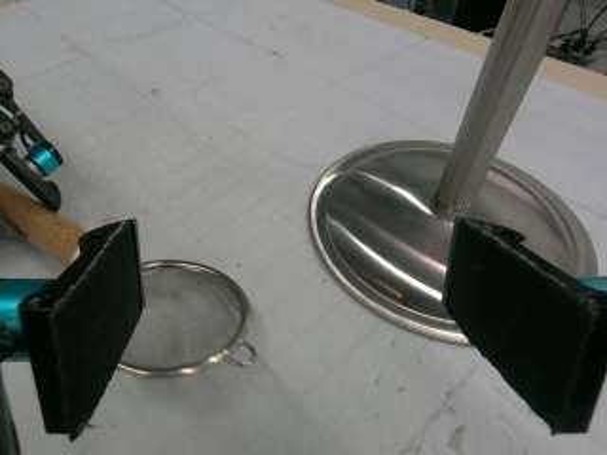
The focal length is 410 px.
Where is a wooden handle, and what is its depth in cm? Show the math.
Position in the image: (48, 228)
Endpoints: (14, 224), (29, 198)
Apparent size = sqrt((29 - 14)^2 + (224 - 198)^2) = 30 px
Actual size ≈ 1.6 cm
Depth = focal length * actual size / apparent size = 410 * 1.6 / 30 = 21.9 cm
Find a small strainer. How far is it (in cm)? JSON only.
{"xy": [190, 332], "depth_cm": 19.0}
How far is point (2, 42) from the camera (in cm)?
41.9
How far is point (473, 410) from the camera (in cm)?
16.2
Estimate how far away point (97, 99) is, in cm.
33.5
